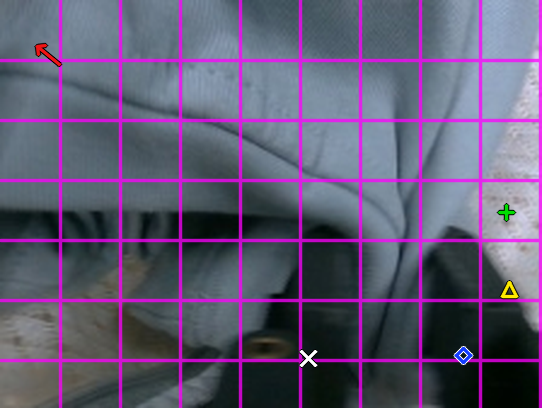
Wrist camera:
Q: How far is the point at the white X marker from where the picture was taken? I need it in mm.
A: 66 millimeters.
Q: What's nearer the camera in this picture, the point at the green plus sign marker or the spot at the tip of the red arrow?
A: The spot at the tip of the red arrow.
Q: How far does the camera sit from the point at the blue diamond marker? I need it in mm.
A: 70 millimeters.
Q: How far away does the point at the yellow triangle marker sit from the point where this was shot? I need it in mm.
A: 74 millimeters.
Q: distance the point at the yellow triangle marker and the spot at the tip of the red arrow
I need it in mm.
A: 76 millimeters.
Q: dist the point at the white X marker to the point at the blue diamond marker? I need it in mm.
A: 22 millimeters.
